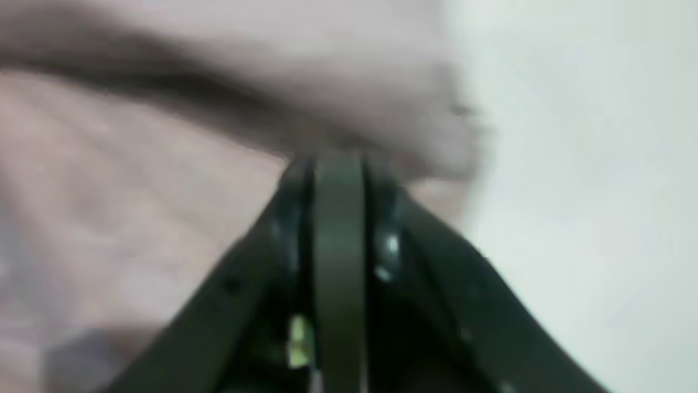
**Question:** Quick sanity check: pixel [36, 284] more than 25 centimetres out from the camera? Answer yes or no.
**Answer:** No

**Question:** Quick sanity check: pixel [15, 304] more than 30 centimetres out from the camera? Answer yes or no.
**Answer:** No

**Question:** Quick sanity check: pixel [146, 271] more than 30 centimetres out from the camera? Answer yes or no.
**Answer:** No

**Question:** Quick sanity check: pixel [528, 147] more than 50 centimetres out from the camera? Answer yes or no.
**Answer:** No

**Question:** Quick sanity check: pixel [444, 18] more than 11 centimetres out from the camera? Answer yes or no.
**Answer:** Yes

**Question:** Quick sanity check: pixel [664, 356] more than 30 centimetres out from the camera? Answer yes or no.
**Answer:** No

